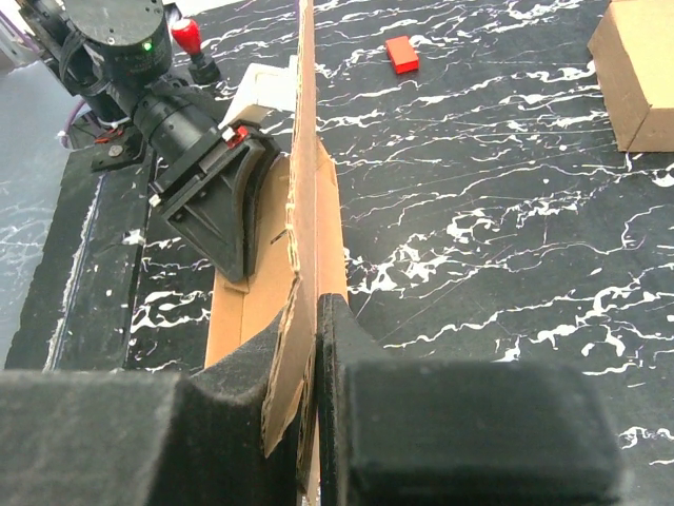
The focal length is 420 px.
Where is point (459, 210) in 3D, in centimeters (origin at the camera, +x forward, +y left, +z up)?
(39.2, -11.5, 4.4)

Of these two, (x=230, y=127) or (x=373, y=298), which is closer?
(x=230, y=127)

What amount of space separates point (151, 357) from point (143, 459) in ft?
1.237

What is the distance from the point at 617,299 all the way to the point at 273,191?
0.307 meters

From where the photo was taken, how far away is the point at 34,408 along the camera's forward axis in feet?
0.102

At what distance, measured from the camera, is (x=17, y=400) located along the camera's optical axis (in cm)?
3.1

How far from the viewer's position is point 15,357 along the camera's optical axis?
0.393m

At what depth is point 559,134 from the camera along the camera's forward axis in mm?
421

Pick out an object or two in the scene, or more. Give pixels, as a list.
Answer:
- panel [310,159]

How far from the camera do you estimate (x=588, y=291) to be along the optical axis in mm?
327

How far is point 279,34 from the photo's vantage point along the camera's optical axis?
63.1cm

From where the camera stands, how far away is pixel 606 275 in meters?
0.332

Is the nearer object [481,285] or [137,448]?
[137,448]

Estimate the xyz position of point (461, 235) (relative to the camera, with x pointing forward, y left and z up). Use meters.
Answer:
(0.377, -0.113, 0.019)

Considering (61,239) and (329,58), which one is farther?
(329,58)

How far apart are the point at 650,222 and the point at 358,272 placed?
0.253 m

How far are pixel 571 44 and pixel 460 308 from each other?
1.247ft

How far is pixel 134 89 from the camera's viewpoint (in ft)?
1.016
